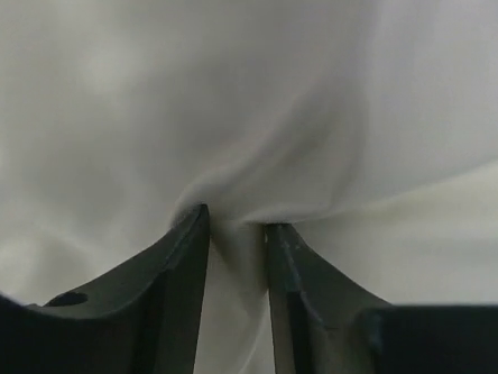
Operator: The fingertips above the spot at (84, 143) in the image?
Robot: no
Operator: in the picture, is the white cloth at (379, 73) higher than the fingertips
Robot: yes
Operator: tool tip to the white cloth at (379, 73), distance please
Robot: 2.6 in
